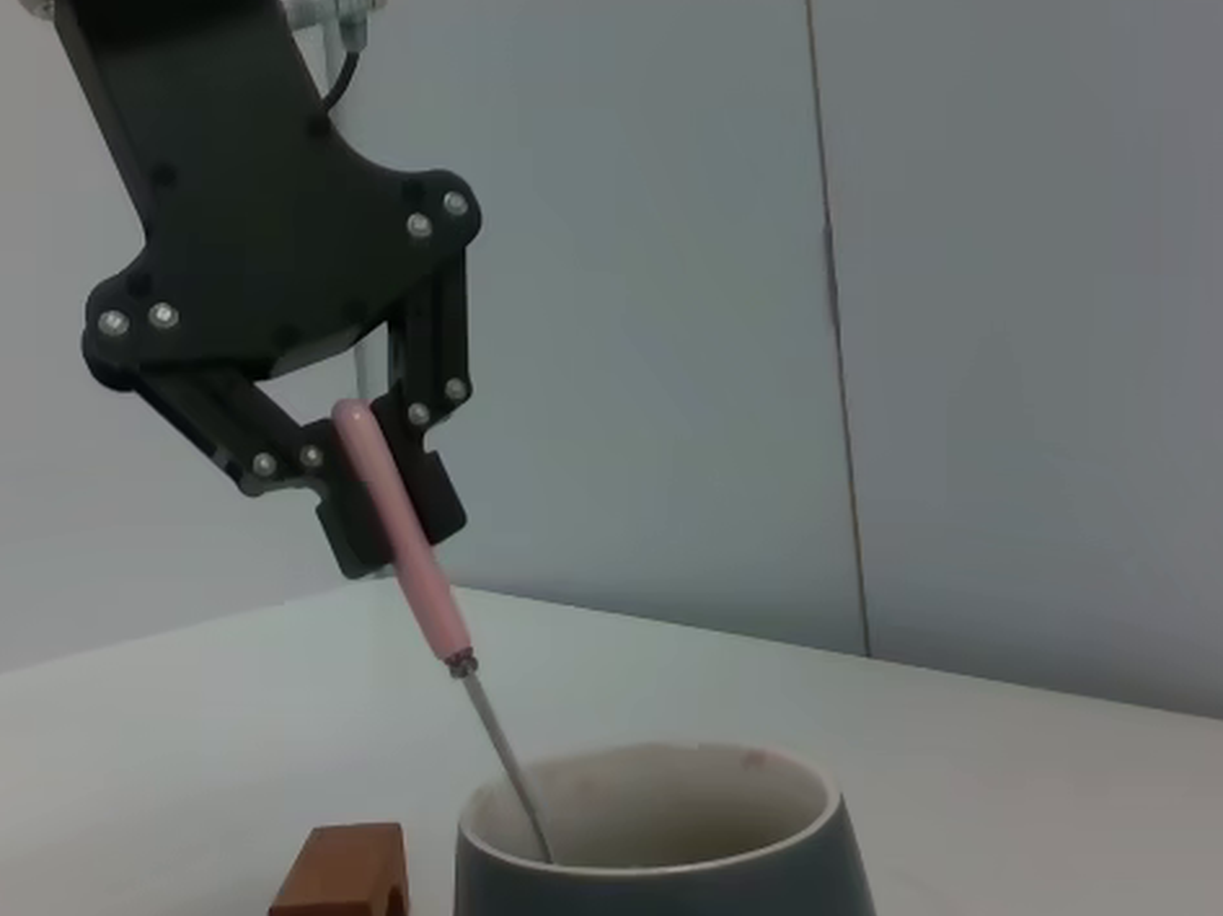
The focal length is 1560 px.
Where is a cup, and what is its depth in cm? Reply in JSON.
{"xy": [704, 891], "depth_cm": 28.8}
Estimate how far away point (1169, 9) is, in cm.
60.6
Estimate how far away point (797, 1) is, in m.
0.74
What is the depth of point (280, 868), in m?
0.56
